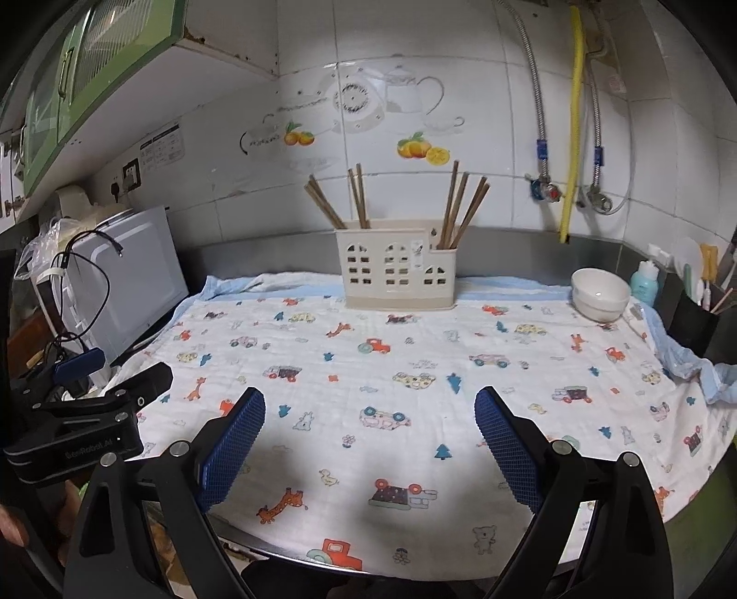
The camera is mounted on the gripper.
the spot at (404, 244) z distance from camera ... 43 centimeters
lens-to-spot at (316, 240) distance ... 56 centimeters
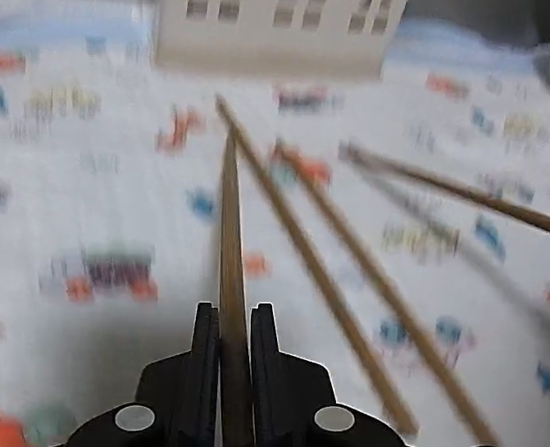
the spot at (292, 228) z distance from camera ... 27 centimeters
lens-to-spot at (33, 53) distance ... 34 centimeters
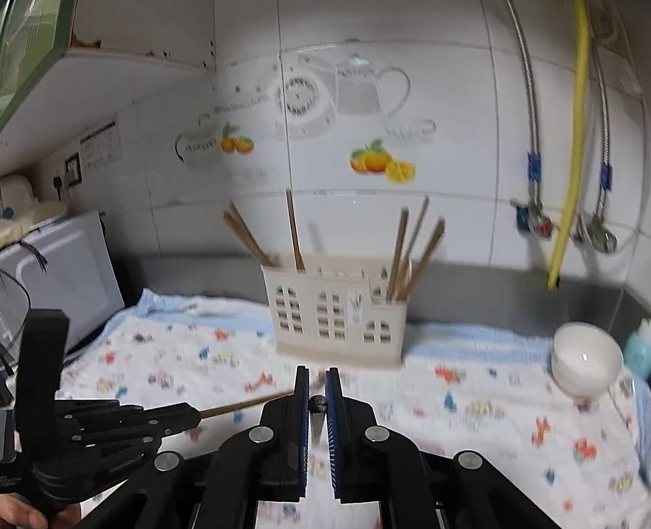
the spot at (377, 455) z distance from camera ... 7 centimeters
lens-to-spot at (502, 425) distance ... 28 centimeters
